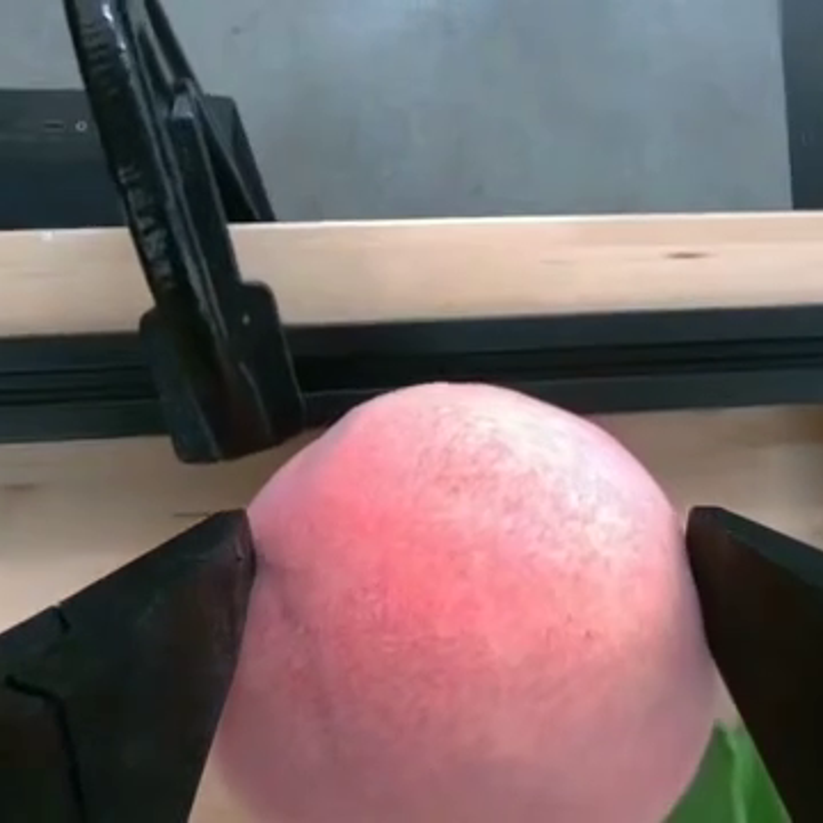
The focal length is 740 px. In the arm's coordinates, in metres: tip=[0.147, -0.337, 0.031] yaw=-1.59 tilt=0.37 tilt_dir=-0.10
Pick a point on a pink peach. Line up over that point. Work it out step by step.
Pink peach: at (467, 606)
Where the gripper would land: (479, 537)
Error right in the picture ≈ -0.004 m
Error up in the picture ≈ -0.006 m
Picture right, in the arm's axes = (cos(yaw), sin(yaw)) = (cos(-1.59), sin(-1.59)) = (-0.019, -1.000)
Picture up, in the arm's axes = (-sin(yaw), cos(yaw)) = (1.000, -0.019)
Move = error right × picture right + error up × picture up = -0.004 × (-0.019, -1.000) + (-0.006) × (1.000, -0.019) = (-0.006, 0.004) m
New position = tip + move = (0.147, -0.337) + (-0.006, 0.004) = (0.141, -0.333) m
Length of the move = √((-0.006)² + 0.004²) = 0.007 m
Lined up to begin with (within 0.02 m)? 0.007 < 0.02, so yes
